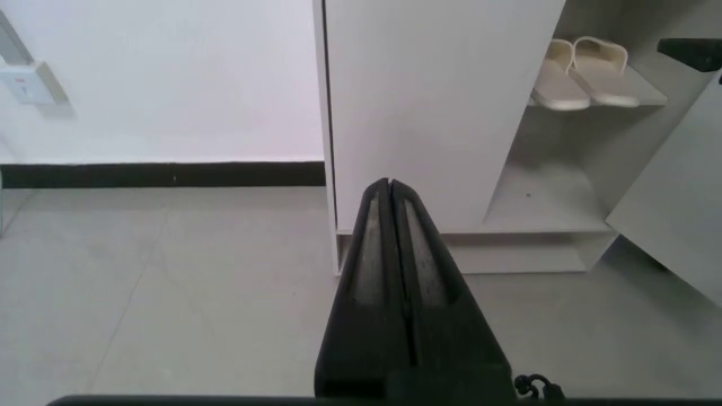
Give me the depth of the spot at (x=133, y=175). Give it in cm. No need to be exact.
The camera is 74cm from the spot at (x=133, y=175).
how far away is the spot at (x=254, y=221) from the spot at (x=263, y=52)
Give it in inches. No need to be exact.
12in or so.
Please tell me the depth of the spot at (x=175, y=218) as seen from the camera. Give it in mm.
Estimated at 709mm.
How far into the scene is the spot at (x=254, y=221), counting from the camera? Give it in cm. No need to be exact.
The camera is 71cm from the spot at (x=254, y=221).
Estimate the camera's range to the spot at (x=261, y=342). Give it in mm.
553mm, roughly.
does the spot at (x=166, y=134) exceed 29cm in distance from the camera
yes
